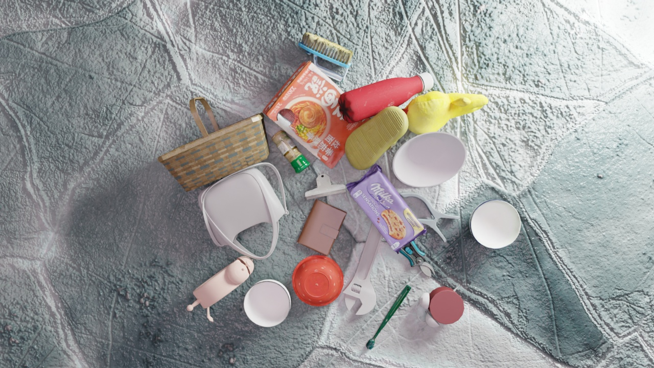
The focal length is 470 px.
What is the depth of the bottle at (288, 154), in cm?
115.3
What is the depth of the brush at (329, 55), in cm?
113.8
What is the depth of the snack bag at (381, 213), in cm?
112.4
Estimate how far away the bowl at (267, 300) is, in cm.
115.6
